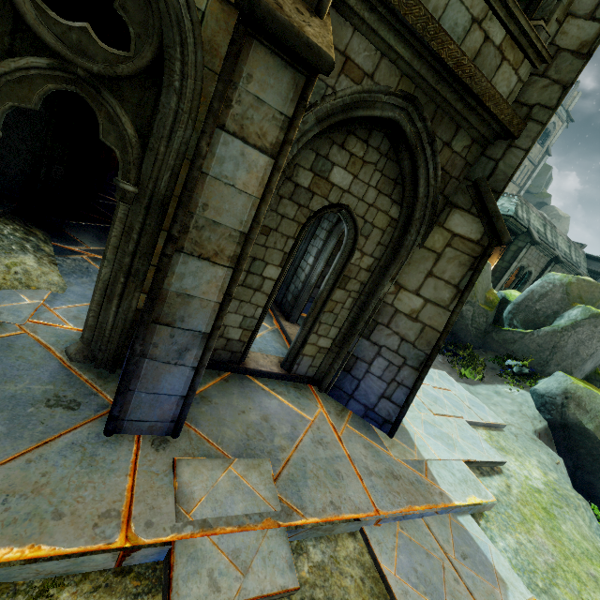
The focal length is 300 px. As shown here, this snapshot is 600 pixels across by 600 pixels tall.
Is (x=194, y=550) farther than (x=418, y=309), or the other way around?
(x=418, y=309)

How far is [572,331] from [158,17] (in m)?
13.8

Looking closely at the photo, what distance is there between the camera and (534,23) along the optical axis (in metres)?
3.68

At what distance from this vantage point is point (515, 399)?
392 inches

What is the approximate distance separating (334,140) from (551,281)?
41.8 feet

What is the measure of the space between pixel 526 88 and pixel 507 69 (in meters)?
0.40

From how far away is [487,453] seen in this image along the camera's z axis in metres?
6.28

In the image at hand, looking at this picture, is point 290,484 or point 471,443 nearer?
point 290,484

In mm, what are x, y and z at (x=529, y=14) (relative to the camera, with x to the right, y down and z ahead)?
(2979, -3710, 3898)

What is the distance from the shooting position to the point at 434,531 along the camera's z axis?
3.93 m

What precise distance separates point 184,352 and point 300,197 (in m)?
2.36

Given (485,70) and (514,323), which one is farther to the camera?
(514,323)

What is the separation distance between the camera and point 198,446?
3.32 m

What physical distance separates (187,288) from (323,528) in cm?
290

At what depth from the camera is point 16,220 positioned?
552 cm

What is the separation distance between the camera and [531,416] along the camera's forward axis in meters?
9.36

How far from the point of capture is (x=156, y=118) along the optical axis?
113 inches

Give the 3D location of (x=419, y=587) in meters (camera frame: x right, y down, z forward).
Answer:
(1.27, 3.05, 3.19)

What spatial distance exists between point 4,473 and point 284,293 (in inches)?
233

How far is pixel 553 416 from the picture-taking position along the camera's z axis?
9.11m

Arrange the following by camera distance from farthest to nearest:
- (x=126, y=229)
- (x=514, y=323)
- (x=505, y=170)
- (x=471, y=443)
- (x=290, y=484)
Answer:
(x=514, y=323), (x=471, y=443), (x=505, y=170), (x=290, y=484), (x=126, y=229)

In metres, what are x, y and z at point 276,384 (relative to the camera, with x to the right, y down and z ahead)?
(-0.40, 1.42, 5.02)

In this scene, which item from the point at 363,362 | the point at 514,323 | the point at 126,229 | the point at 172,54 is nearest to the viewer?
the point at 172,54
